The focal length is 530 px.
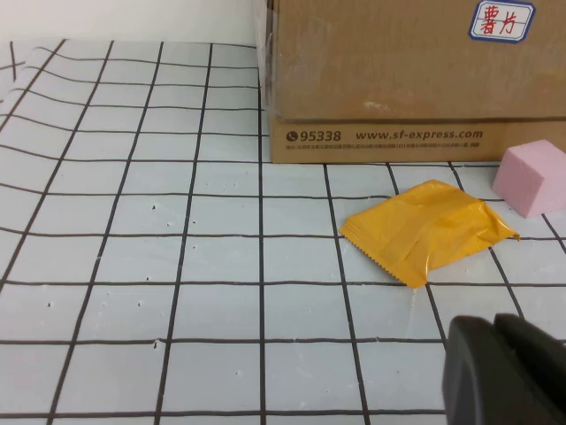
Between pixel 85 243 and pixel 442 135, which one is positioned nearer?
pixel 85 243

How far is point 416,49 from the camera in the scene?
0.34 meters

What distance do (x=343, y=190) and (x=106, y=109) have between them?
0.694 ft

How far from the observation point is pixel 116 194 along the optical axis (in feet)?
1.19

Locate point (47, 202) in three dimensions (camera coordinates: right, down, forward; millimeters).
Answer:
(-152, -12, 353)

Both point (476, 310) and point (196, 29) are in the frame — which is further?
point (196, 29)

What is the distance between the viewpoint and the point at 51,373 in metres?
0.26

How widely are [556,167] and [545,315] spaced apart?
0.10 m

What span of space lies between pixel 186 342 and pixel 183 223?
92 millimetres

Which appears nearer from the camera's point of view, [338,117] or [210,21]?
[338,117]

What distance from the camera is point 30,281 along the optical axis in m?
0.30

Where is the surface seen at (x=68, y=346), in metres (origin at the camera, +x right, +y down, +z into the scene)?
(-0.106, 0.064, 0.272)

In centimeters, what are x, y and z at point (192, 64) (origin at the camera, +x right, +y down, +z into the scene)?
(-8.3, -14.9, 51.3)

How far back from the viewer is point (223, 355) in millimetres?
271

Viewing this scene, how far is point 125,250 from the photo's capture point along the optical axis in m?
0.32

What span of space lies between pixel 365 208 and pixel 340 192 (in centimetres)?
2.3

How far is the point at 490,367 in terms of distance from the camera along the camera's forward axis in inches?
3.49

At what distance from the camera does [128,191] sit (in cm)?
36.5

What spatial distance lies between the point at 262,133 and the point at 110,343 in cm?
21.6

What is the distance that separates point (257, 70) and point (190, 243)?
24.2 cm

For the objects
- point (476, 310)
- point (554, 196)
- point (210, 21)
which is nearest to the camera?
point (476, 310)

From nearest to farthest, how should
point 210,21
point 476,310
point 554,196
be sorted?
point 476,310 → point 554,196 → point 210,21

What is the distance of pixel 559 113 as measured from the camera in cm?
37.8
